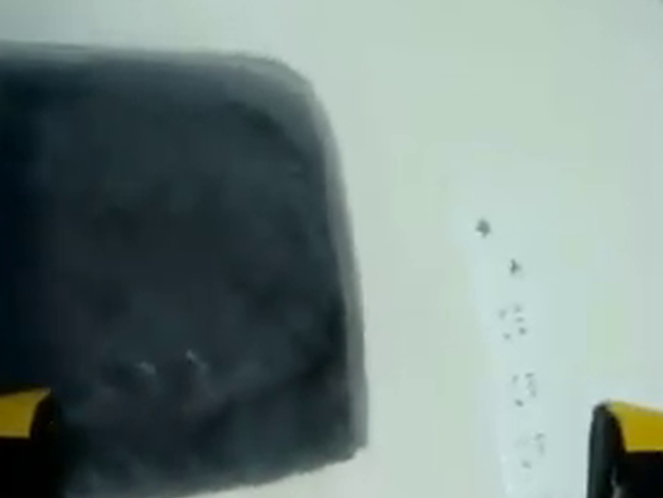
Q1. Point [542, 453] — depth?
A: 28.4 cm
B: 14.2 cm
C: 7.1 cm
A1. A

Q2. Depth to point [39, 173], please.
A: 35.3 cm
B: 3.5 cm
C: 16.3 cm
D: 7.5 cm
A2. C

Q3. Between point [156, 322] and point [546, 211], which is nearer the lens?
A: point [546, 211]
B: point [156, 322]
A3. B

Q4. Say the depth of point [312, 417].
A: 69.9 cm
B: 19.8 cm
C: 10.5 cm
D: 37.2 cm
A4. B

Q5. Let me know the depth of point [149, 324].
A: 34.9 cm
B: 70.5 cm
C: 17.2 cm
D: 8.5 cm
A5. C

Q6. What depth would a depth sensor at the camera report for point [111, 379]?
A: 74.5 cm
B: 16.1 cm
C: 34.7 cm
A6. B

